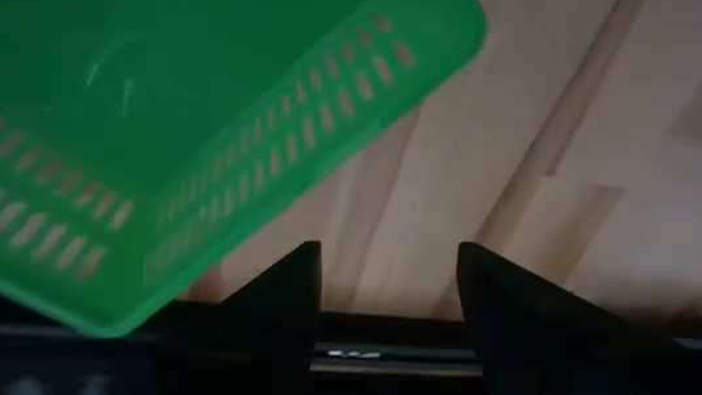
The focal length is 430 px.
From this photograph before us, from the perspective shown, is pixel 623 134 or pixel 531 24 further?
pixel 623 134

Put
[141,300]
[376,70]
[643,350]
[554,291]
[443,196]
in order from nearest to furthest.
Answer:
[643,350] < [554,291] < [376,70] < [141,300] < [443,196]

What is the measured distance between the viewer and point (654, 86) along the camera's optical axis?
168 millimetres

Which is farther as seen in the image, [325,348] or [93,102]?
[325,348]

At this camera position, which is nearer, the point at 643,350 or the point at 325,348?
the point at 643,350

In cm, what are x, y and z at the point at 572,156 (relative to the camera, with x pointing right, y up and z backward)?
(9.8, 1.8, -18.5)

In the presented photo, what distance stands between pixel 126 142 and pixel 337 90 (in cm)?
8.5

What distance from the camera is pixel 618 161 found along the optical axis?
19.0 cm

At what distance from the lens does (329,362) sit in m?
0.23

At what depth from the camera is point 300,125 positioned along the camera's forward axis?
13.0cm

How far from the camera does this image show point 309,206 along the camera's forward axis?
0.620 ft

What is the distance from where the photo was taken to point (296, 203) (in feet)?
0.62

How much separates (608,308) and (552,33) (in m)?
0.18

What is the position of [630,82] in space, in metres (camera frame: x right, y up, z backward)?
(0.112, 0.046, -0.166)

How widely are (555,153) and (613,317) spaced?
0.430ft

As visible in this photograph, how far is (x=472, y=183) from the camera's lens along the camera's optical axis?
18.9 centimetres

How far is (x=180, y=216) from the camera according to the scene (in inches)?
6.03

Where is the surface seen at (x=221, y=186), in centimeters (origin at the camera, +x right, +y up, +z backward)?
(-4.4, 0.4, -14.4)

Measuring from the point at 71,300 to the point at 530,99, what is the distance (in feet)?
0.58

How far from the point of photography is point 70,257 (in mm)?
143

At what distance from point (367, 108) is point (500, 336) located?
0.06 m

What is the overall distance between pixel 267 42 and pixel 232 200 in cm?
5.4

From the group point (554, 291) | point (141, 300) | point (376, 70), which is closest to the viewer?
point (554, 291)
